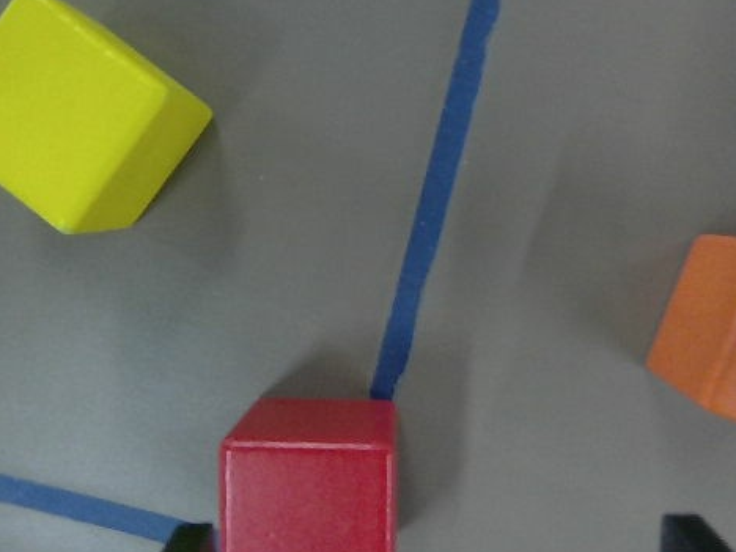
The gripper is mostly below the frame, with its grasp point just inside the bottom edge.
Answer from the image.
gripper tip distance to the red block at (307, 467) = 5.3 centimetres
